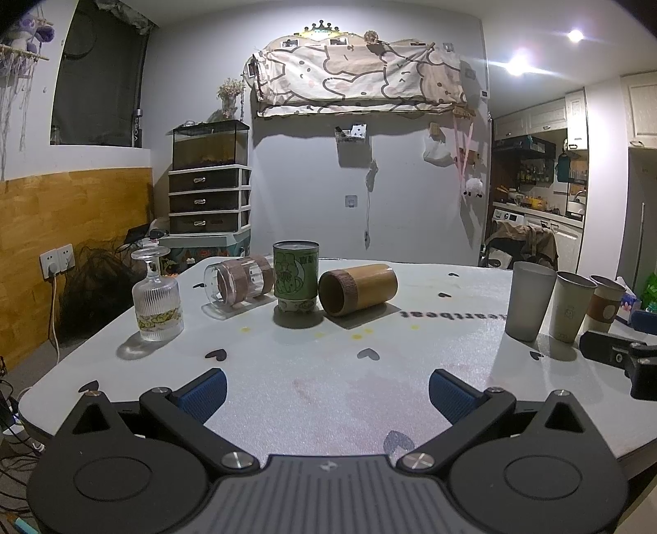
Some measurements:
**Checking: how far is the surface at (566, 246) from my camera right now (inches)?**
approximately 71.8 in

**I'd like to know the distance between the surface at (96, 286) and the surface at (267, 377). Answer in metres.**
approximately 0.830 m

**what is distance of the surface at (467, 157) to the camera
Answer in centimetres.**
approximately 119.8 cm

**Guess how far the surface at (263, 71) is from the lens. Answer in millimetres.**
approximately 1078 mm

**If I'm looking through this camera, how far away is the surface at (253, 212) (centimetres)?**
approximately 136.9 cm

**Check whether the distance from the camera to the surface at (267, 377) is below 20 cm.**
no

